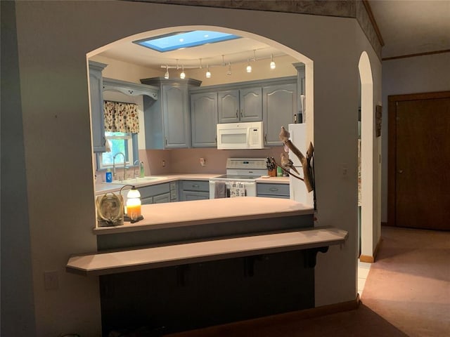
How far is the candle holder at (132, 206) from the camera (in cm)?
230.3
